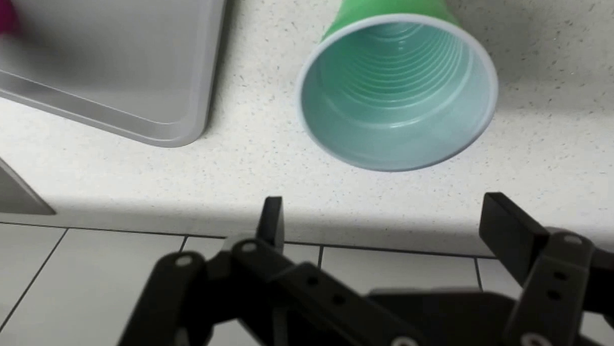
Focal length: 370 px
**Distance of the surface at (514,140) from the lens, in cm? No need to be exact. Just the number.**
33

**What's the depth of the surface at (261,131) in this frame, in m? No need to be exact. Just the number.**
0.37

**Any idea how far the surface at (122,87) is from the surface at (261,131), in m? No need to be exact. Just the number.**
0.13

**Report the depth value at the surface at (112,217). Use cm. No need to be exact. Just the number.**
54

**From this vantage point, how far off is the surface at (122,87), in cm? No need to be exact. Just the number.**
34

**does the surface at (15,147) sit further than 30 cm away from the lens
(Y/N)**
Y

